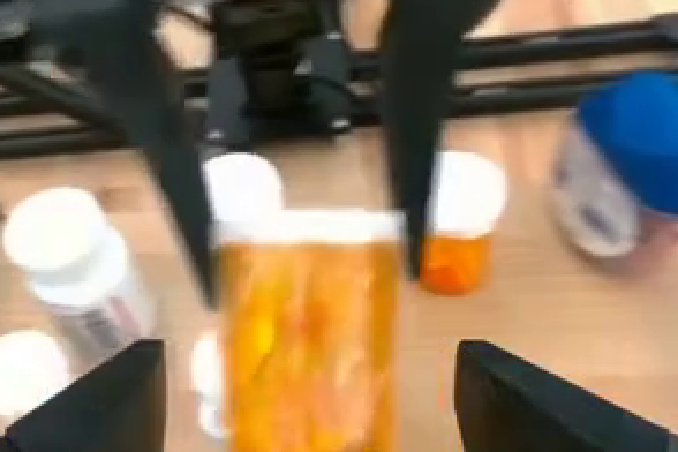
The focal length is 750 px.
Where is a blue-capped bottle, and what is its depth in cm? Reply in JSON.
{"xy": [635, 162], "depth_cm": 31.4}
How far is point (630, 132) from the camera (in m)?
0.313
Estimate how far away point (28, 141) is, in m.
0.680
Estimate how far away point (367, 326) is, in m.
0.163
